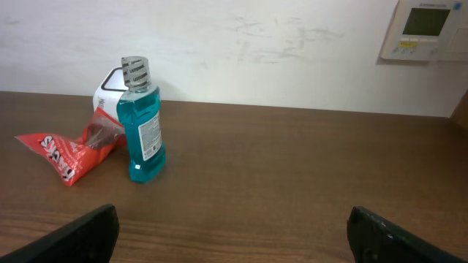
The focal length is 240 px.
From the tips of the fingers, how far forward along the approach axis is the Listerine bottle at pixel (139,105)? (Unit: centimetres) 21.2
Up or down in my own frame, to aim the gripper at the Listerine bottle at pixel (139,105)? down
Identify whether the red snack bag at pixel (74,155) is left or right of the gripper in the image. left
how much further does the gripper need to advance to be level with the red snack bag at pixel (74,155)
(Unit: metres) 0.221
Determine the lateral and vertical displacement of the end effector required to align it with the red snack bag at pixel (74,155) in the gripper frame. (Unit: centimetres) left 23.0 and down 10.4
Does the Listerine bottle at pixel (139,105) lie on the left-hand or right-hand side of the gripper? left
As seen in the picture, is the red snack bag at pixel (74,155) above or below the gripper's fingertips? above
